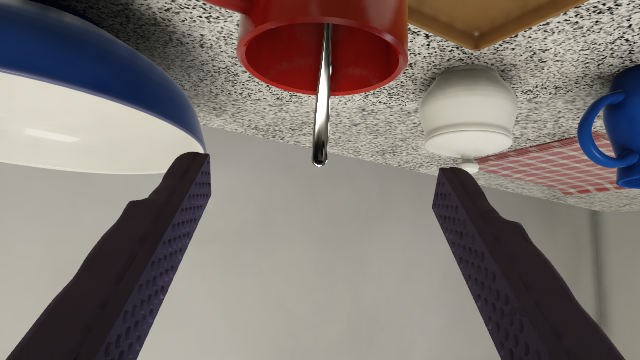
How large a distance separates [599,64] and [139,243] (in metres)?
0.433

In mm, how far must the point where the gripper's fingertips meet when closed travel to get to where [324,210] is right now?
688

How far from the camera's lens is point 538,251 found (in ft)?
0.388

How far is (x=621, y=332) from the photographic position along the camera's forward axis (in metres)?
1.241

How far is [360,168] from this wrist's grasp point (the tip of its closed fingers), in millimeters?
749

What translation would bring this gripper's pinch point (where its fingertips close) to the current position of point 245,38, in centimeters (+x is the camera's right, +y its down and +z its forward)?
(-3.3, -6.1, 3.2)

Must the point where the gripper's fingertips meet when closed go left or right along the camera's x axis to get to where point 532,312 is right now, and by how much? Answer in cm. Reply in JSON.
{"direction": "right", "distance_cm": 4.3}

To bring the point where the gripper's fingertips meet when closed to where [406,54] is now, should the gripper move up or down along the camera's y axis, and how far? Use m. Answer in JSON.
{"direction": "up", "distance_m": 0.056}

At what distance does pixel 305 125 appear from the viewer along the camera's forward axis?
62.0 centimetres

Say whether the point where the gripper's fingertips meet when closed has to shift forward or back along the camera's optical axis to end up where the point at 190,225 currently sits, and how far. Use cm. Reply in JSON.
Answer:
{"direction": "back", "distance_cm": 2.8}

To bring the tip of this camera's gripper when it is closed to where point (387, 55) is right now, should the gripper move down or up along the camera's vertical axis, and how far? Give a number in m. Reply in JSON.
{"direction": "up", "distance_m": 0.063}

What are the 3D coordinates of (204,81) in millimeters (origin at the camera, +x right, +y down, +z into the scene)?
(-122, -104, 493)

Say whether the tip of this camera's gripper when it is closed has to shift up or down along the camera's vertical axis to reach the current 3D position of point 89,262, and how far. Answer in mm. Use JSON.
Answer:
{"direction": "down", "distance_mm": 18}

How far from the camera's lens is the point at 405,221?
0.956 m

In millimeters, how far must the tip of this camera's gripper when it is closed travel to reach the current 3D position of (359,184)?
742

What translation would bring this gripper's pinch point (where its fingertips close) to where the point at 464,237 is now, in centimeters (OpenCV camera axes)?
(4.0, 1.6, -3.4)

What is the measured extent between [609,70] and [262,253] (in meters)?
0.550

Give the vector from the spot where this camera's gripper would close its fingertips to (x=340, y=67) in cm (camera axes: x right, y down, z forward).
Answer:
(1.0, -6.2, 8.8)

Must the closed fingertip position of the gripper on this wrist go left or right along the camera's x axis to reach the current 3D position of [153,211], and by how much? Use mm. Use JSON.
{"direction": "left", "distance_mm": 45}

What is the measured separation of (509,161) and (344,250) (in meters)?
0.327
